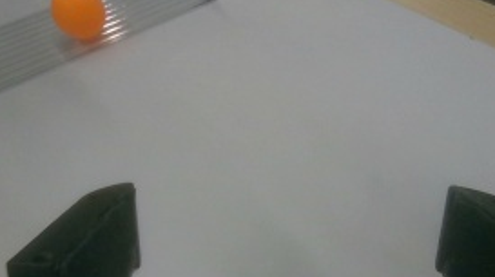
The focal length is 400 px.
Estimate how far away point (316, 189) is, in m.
0.226
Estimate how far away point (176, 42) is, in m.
0.321
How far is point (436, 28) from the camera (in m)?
0.318
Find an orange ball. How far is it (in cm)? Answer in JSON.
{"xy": [77, 0], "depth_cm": 30.1}
